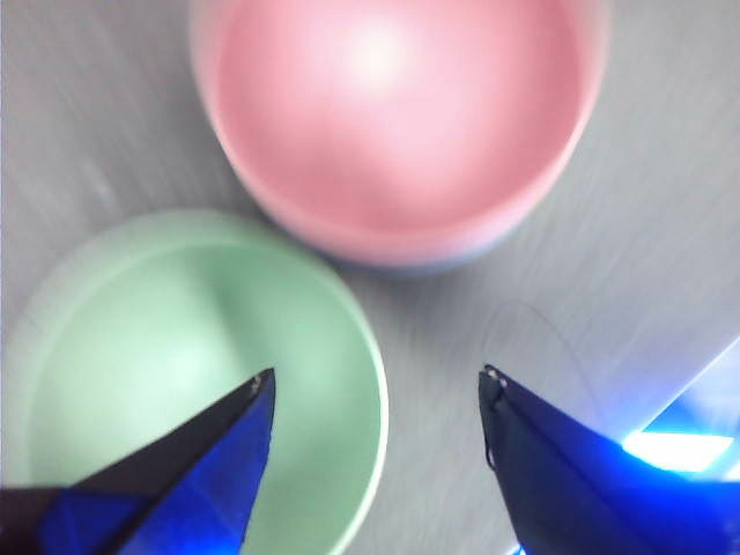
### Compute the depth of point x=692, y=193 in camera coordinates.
Approximately 11.7 inches.

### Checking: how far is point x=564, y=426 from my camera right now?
3.2 inches.

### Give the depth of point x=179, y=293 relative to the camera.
Depth: 9.9 inches.

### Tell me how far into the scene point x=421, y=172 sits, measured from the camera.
I'd estimate 10.6 inches.

